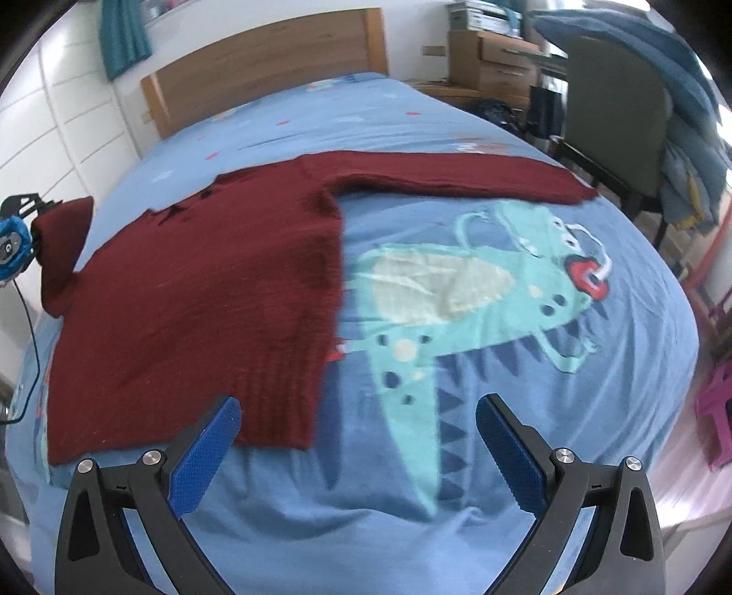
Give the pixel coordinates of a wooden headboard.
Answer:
(266, 60)

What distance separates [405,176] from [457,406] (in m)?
0.291

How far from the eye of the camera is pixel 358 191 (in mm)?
339

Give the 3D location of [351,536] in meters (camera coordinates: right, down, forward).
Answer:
(-0.006, 0.146, 0.145)

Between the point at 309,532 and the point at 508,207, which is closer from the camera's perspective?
the point at 309,532

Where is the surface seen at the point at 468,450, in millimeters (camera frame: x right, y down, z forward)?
(75, 95, 171)

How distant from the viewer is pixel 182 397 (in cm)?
20.2

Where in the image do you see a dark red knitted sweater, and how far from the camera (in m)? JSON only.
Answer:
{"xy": [220, 284], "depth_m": 0.263}

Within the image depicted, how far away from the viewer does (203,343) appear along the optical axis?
22.9 cm

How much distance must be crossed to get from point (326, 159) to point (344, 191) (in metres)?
0.114

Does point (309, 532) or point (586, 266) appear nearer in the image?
point (309, 532)

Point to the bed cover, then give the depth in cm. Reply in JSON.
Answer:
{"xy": [458, 298], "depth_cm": 23.8}

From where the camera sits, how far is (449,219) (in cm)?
29.2

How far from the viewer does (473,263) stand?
256 mm

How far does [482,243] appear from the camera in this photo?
0.270 metres

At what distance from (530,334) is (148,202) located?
773 millimetres

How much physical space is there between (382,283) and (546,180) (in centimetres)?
32.9

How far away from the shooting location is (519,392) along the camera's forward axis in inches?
7.30

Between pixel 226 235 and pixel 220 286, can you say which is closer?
pixel 220 286

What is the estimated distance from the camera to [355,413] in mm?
194

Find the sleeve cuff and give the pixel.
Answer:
(64, 247)
